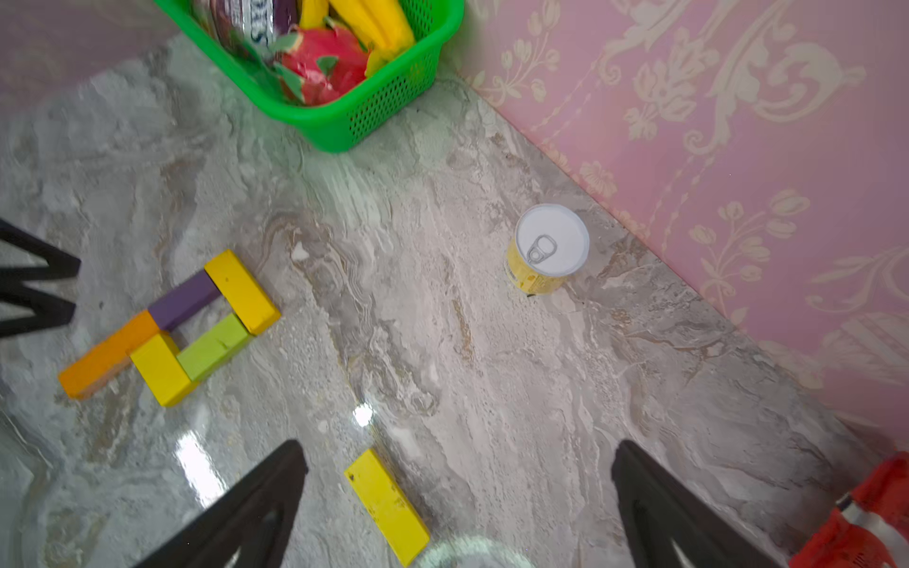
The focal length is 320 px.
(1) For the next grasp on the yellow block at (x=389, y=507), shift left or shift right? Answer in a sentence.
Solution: To line up with the yellow block at (x=389, y=507), the gripper must shift left.
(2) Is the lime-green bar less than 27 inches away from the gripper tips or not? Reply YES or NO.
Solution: YES.
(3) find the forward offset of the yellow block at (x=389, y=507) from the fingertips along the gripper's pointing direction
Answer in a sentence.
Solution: In the gripper's forward direction, the gap from the tips to the yellow block at (x=389, y=507) measures 4.1 inches.
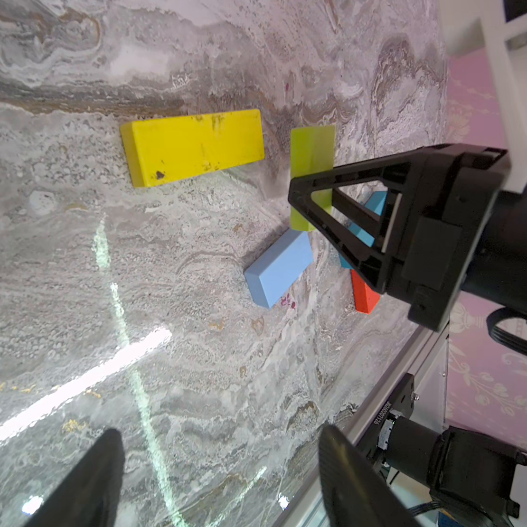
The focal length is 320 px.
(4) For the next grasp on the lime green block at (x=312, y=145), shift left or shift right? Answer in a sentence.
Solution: To line up with the lime green block at (x=312, y=145), the gripper must shift right.
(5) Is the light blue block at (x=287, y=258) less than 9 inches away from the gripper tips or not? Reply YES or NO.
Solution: YES.
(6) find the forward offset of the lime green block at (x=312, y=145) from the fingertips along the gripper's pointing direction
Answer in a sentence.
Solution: In the gripper's forward direction, the gap from the tips to the lime green block at (x=312, y=145) measures 5.3 inches.
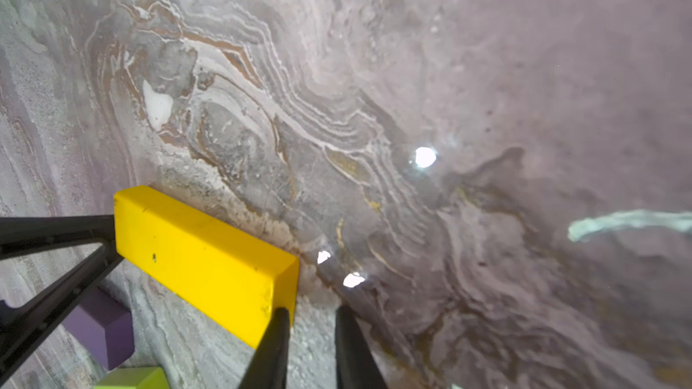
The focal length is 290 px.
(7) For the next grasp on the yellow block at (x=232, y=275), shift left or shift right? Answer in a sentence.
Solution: To line up with the yellow block at (x=232, y=275), the gripper must shift left.
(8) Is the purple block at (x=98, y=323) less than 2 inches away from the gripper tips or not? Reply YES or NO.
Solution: NO.
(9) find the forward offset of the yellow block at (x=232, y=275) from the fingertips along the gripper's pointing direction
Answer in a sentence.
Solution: In the gripper's forward direction, the gap from the tips to the yellow block at (x=232, y=275) measures 0.3 inches.
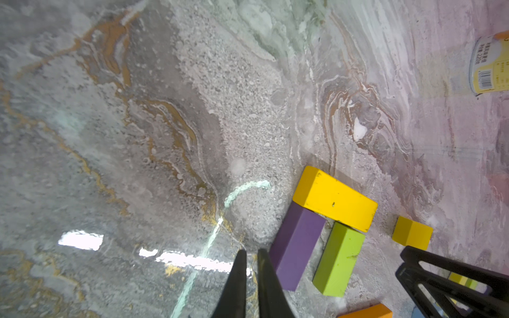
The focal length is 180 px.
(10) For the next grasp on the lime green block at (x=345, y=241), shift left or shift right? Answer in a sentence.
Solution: To line up with the lime green block at (x=345, y=241), the gripper must shift right.
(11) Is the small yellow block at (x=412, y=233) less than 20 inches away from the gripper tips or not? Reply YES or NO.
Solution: YES.
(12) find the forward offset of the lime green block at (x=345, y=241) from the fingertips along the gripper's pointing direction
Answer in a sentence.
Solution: In the gripper's forward direction, the gap from the tips to the lime green block at (x=345, y=241) measures 1.9 inches.
